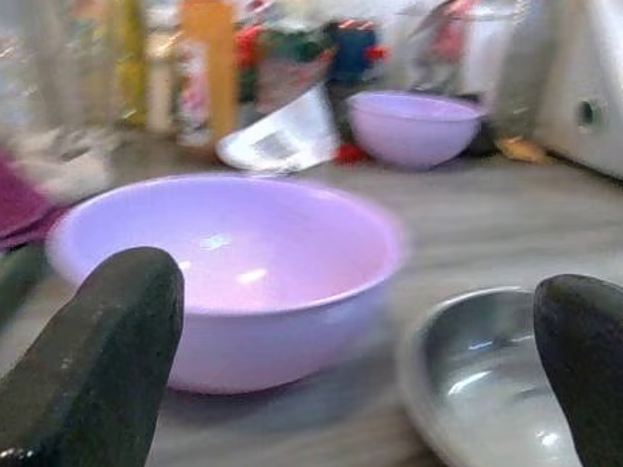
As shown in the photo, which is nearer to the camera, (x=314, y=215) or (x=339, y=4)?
(x=314, y=215)

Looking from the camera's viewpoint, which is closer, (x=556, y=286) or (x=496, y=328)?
(x=556, y=286)

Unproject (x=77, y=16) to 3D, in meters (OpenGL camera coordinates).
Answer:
(-0.227, 0.211, -0.545)

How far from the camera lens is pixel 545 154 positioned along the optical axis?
67.2 centimetres

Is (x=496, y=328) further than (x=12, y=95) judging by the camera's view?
No

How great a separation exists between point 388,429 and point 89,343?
0.18m

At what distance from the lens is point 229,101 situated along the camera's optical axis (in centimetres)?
53.3

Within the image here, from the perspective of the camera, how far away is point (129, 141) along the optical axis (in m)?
0.60

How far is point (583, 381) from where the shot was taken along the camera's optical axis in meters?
0.09

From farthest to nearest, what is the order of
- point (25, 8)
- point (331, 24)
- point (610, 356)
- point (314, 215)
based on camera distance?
1. point (331, 24)
2. point (25, 8)
3. point (314, 215)
4. point (610, 356)

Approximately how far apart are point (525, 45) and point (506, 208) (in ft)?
0.98

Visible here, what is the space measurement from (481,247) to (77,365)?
37.4 centimetres

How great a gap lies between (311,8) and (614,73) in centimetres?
32.9

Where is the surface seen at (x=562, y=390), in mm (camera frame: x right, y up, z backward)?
(43, -27, -92)

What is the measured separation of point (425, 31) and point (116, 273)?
25.66 inches

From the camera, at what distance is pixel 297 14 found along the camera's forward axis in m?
0.61

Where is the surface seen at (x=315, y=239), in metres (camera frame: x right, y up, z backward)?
(0.003, -0.003, -0.285)

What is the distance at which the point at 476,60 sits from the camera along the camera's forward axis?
26.10 inches

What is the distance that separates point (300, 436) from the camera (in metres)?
0.22

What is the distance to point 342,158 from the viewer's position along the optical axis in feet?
1.93

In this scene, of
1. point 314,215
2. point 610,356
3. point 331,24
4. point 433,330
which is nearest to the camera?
point 610,356

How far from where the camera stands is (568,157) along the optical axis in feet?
2.14

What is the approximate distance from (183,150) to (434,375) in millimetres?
385
